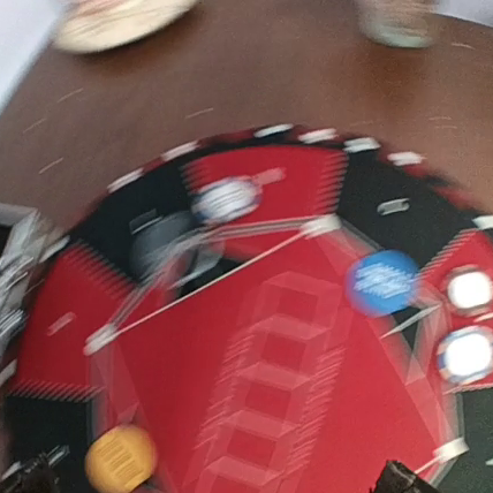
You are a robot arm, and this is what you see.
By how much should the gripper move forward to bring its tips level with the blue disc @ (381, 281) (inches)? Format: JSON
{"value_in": 7.6}
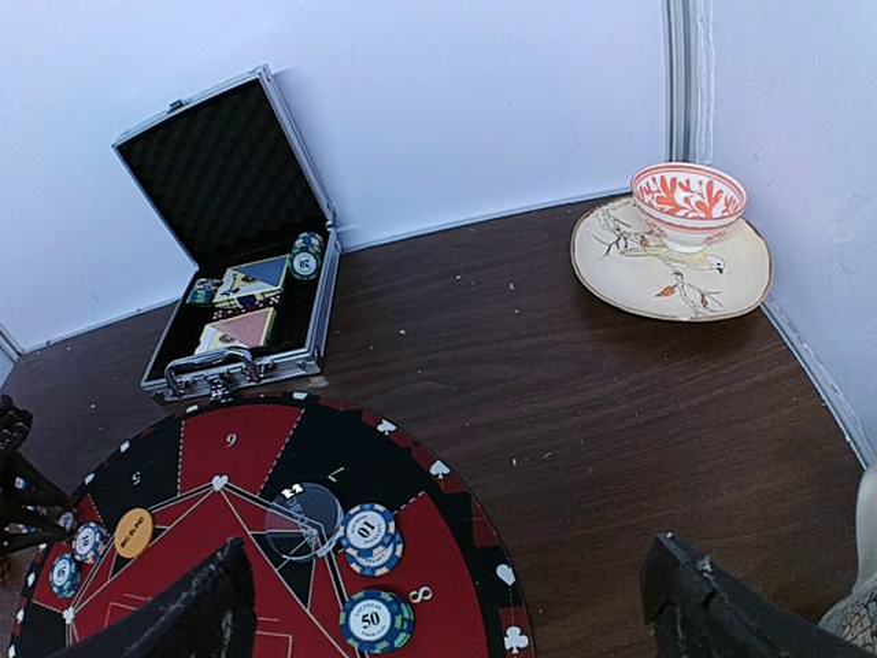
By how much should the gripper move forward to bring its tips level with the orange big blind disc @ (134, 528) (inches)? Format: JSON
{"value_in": 6.1}
